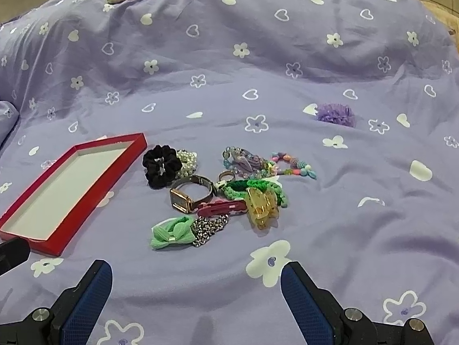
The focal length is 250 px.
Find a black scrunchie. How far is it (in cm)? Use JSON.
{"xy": [160, 164], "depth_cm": 38.0}
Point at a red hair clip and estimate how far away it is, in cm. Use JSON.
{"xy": [224, 207], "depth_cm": 29.0}
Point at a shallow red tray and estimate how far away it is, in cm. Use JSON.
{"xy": [59, 241], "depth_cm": 28.7}
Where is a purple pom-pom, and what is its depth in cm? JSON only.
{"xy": [335, 114], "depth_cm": 37.0}
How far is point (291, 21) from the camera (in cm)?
47.3
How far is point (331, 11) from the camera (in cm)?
43.9
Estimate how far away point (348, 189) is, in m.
0.271
